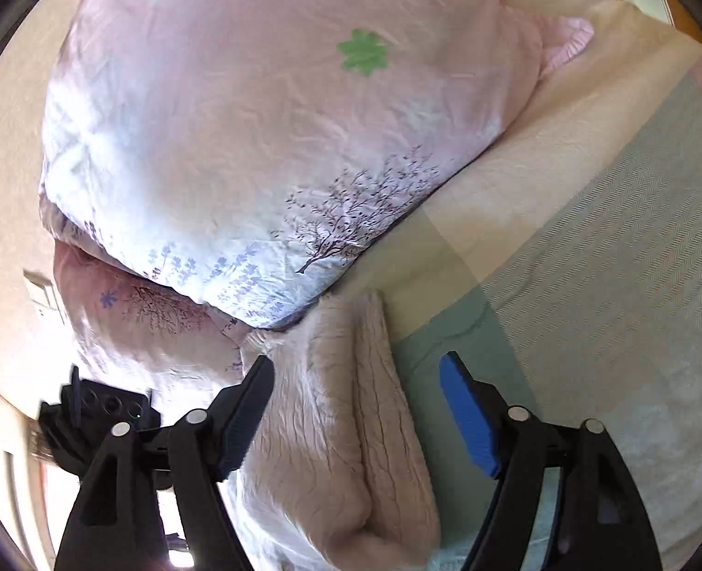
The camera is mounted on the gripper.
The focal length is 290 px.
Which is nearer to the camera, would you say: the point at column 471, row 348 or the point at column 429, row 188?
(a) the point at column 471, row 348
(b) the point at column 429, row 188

(a)

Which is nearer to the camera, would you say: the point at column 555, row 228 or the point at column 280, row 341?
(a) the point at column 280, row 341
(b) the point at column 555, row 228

(b)

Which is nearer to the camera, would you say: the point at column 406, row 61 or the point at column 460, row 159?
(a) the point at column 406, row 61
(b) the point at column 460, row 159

(a)

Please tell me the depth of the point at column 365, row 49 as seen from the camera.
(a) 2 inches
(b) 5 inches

(b)

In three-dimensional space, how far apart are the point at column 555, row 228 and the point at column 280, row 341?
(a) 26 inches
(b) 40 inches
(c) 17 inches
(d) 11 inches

(d)

